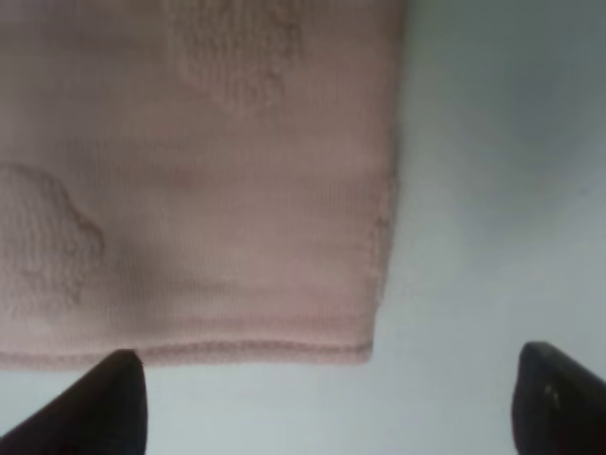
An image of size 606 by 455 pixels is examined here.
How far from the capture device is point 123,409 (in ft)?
0.310

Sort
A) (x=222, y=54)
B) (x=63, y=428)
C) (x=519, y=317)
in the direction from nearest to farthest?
(x=63, y=428) < (x=222, y=54) < (x=519, y=317)

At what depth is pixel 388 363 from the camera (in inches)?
5.83

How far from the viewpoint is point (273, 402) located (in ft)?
0.493

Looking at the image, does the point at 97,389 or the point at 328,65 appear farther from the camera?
the point at 328,65

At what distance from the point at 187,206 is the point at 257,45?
3.7cm

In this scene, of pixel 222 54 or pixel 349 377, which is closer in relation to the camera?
pixel 222 54

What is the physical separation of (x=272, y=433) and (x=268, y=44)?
10.0cm

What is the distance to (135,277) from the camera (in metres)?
0.133

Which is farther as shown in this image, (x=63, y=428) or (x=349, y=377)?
(x=349, y=377)

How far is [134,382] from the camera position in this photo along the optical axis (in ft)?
0.325

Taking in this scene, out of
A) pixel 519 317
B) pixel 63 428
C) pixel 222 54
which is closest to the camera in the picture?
pixel 63 428

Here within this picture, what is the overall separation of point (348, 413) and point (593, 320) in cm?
6.7

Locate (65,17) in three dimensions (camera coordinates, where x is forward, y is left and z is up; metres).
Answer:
(0.112, 0.045, 0.040)

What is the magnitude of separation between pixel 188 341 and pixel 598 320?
0.337 ft

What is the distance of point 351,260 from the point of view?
13.4cm

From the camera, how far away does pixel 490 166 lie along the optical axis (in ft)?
0.425

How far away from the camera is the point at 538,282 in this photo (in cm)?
14.1

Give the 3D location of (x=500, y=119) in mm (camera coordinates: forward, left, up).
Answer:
(126, -43, 23)

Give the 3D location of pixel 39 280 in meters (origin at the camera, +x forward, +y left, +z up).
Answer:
(0.132, 0.060, -0.013)

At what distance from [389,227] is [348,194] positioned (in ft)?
0.042

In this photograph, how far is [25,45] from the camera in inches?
4.45
